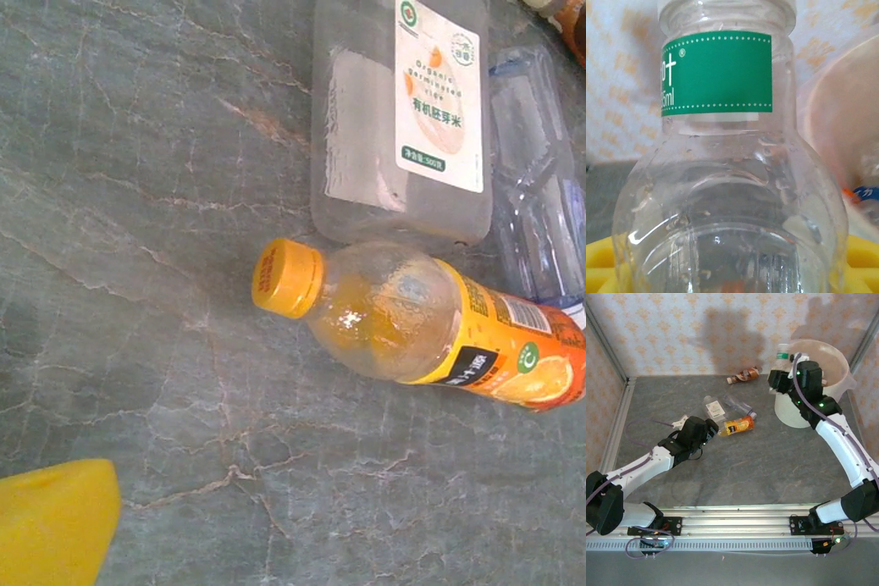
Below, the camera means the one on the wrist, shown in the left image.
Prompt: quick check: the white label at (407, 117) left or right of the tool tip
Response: right

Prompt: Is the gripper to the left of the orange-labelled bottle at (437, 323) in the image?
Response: yes

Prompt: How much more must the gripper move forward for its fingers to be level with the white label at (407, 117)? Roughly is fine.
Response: 16 cm

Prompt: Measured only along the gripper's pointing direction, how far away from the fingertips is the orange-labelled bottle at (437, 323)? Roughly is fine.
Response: 11 cm

